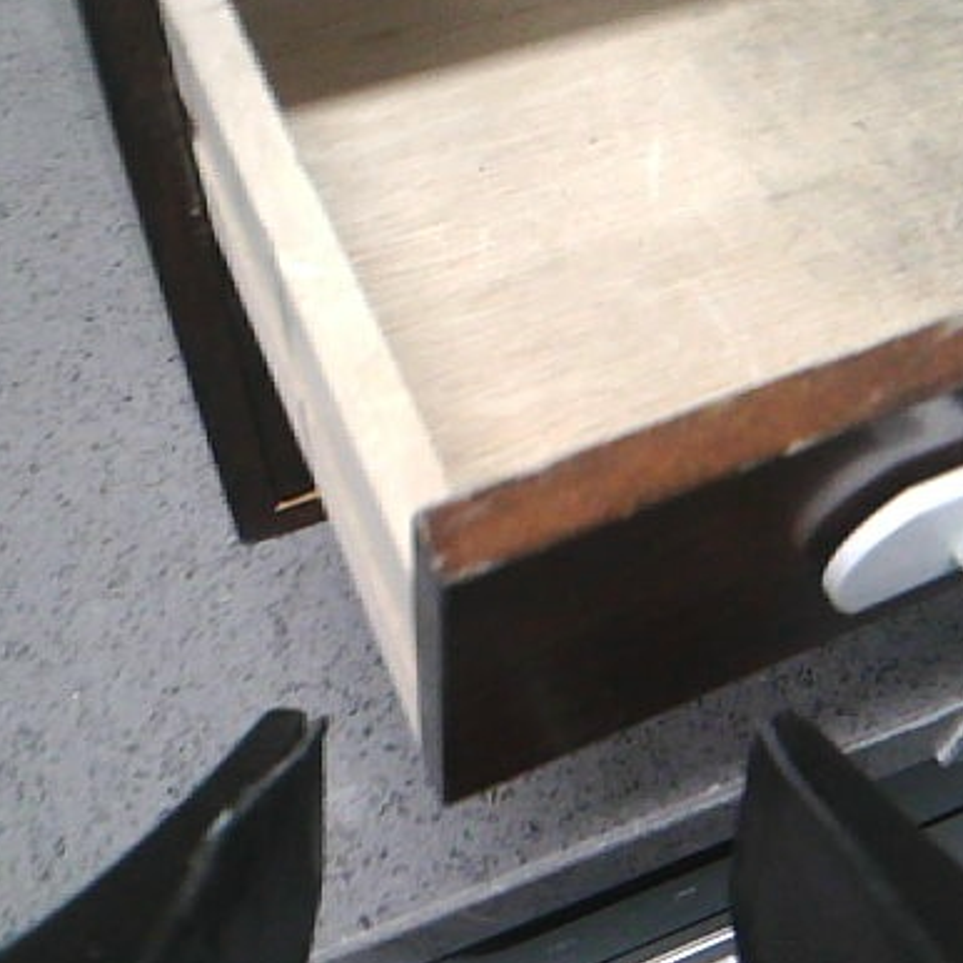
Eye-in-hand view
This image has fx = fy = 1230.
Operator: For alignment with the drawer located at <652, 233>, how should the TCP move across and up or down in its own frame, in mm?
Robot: right 26; up 25
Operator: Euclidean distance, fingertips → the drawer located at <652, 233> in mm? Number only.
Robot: 160
